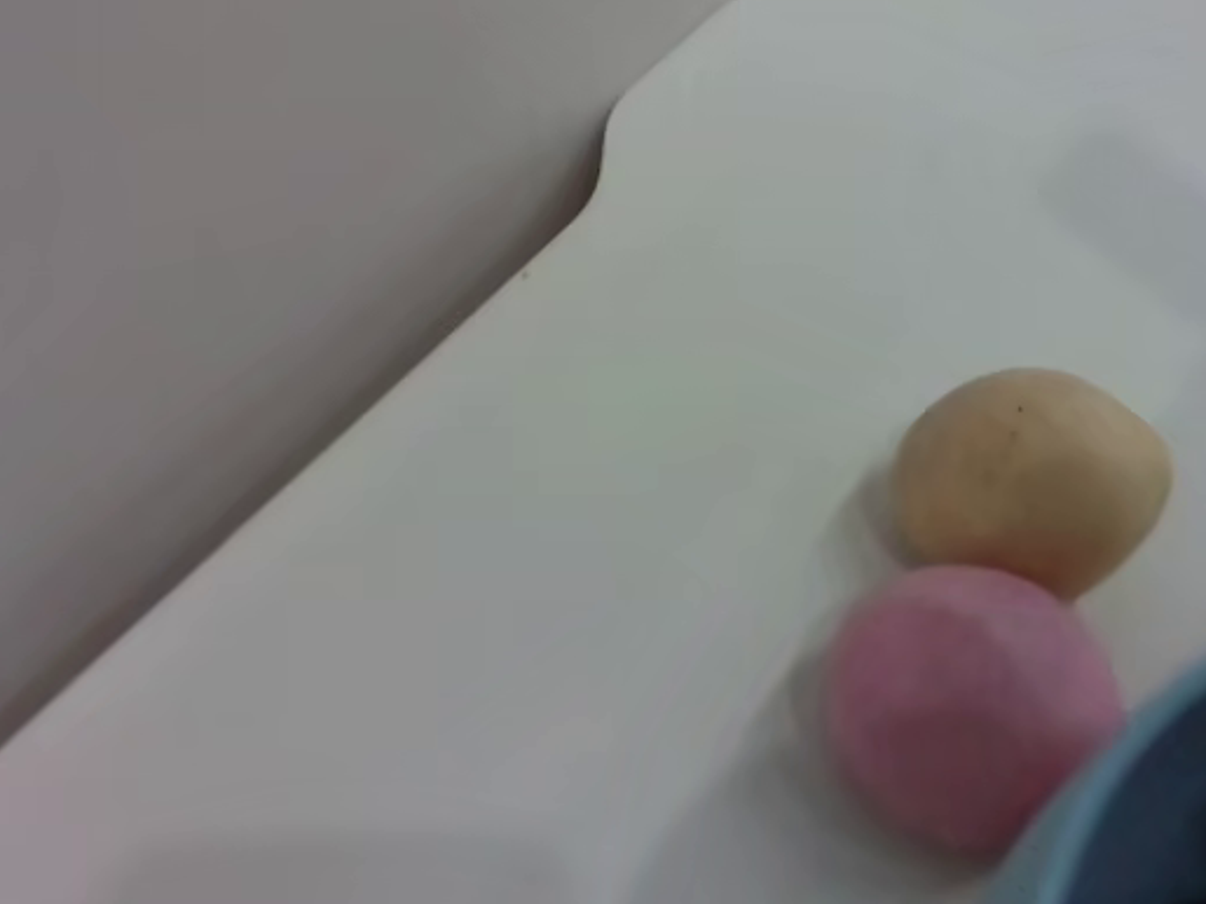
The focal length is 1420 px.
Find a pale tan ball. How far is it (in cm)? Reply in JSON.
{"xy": [1026, 476], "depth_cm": 33.1}
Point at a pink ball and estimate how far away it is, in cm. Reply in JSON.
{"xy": [970, 692], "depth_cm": 29.8}
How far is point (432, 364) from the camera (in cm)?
41.4
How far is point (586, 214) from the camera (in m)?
0.449
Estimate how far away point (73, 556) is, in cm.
37.1
